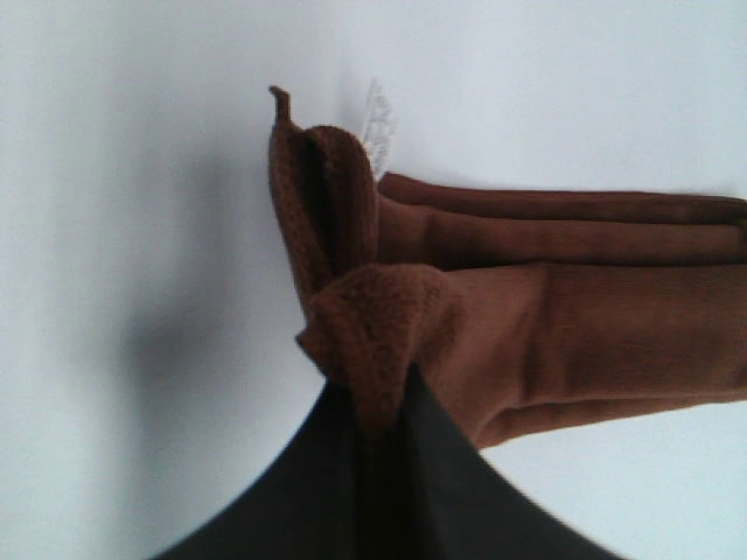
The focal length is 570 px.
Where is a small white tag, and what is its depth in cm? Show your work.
Position in the image: (379, 117)
Endpoints: (363, 126), (394, 132)
Size in pixels = √((394 - 363)² + (132 - 126)²) = 32 px
Actual size ≈ 1.4 cm
Distance = focal length · actual size / size in pixels = 570 · 1.4 / 32 = 24.9 cm
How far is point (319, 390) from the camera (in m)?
0.240
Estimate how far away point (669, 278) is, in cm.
27.1
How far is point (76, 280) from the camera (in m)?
0.209
